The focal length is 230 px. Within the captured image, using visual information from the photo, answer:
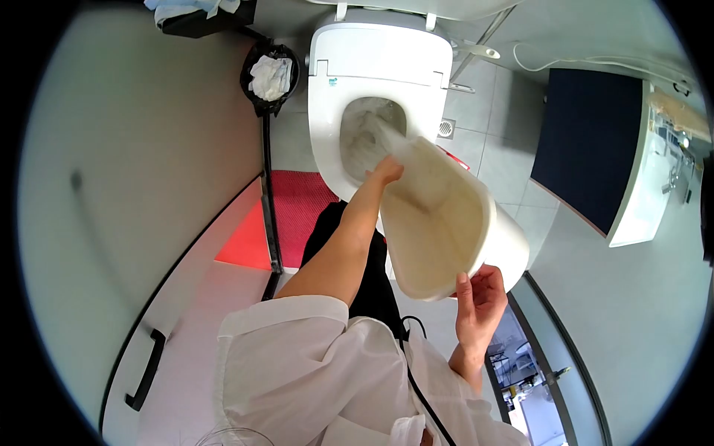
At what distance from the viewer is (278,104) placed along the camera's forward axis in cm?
70.3

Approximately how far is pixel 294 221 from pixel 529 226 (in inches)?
62.76

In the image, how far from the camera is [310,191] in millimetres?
1198

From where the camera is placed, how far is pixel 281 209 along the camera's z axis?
1.23 metres

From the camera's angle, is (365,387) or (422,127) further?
(422,127)

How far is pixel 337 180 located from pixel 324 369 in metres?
0.61

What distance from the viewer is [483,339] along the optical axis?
0.23 m

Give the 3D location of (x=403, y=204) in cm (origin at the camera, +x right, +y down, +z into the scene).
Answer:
(9.0, -1.3, 62.5)

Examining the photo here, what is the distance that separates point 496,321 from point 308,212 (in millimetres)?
1159

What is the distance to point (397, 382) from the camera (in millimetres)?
191

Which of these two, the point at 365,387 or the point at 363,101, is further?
the point at 363,101

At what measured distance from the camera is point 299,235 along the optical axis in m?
1.33

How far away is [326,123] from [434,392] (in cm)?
68.7

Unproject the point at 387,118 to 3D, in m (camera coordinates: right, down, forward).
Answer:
(0.060, -0.313, 0.747)

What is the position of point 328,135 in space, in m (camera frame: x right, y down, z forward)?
(-0.126, -0.225, 0.667)

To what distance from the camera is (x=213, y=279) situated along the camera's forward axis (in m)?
0.65

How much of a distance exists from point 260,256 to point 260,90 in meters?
0.96

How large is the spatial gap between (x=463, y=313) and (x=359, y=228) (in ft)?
0.62

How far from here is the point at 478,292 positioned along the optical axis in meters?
0.28

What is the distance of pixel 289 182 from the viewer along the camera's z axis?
1154mm
